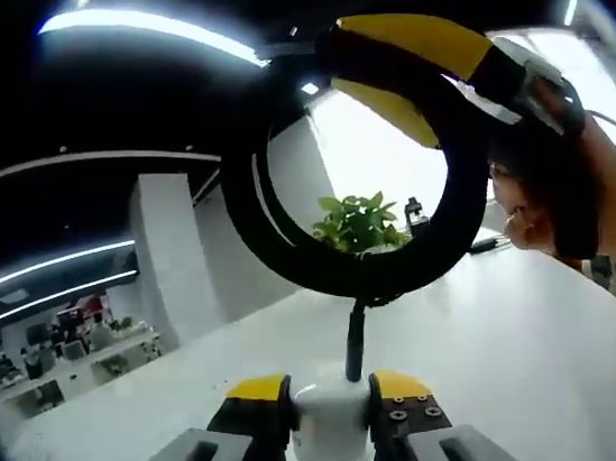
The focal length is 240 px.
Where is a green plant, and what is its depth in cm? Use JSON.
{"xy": [356, 224], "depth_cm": 81.5}
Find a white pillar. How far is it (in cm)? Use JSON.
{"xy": [182, 307], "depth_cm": 240.5}
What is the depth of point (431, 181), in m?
1.908
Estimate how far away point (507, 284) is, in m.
0.351
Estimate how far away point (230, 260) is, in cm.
335.3
